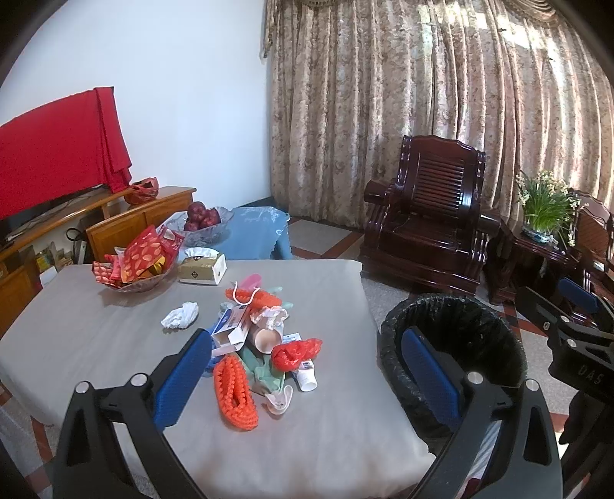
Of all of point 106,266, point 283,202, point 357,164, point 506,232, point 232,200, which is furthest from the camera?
point 283,202

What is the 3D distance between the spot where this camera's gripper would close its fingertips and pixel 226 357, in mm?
251

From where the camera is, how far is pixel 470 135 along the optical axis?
133.0 centimetres

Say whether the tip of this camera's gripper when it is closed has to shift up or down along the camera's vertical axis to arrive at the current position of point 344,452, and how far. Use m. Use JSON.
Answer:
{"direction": "down", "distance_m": 0.229}

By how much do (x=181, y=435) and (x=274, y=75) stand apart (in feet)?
9.67

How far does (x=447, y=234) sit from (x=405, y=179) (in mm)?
585

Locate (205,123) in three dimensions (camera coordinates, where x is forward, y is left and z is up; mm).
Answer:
(1724, 923, 1253)

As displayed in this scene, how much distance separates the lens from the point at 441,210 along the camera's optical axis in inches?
60.95

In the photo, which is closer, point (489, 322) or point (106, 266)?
point (489, 322)

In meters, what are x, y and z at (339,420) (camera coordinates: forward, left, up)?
(0.288, -0.047, -0.235)

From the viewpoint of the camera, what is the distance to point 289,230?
7.354ft

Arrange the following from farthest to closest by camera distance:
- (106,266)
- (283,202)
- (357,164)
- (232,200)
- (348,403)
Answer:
(283,202) > (232,200) > (357,164) > (106,266) > (348,403)

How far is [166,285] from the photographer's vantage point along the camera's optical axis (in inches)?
22.84

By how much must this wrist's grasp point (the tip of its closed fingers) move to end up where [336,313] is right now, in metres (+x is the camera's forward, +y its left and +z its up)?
(0.375, -0.065, -0.080)

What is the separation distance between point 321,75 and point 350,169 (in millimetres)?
1039

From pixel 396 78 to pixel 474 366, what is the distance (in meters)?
2.13

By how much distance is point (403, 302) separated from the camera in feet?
1.58

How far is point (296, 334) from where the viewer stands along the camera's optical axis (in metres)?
0.45

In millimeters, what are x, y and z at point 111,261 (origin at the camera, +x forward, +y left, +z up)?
(502, 562, -1)

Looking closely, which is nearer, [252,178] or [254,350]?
[254,350]

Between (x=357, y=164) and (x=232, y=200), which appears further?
(x=232, y=200)

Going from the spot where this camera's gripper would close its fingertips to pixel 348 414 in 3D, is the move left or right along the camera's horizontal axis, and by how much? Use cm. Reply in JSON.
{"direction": "right", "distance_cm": 6.3}

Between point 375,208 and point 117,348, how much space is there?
143.3cm

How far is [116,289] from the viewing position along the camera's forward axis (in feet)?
1.49

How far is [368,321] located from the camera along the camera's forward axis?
480 mm

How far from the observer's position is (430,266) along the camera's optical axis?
1222mm

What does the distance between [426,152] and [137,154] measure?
2.23 metres
